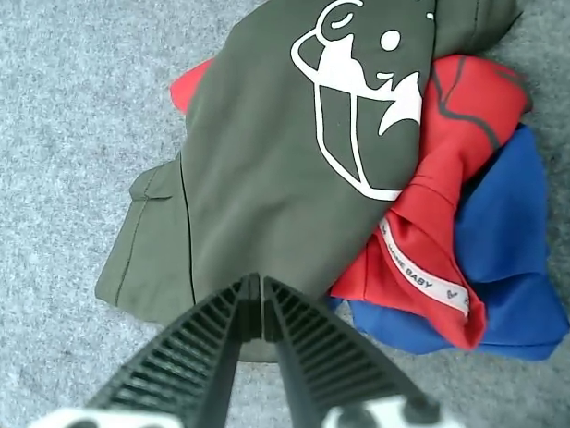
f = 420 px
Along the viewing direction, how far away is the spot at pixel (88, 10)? Estimated at 33 cm.
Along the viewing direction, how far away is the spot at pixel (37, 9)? Estimated at 35 cm.
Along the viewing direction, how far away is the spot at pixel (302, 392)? Estimated at 8 cm.
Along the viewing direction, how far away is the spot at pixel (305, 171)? Estimated at 23 cm.
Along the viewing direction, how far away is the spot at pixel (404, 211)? Estimated at 19 cm.
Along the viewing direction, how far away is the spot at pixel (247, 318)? Estimated at 12 cm.
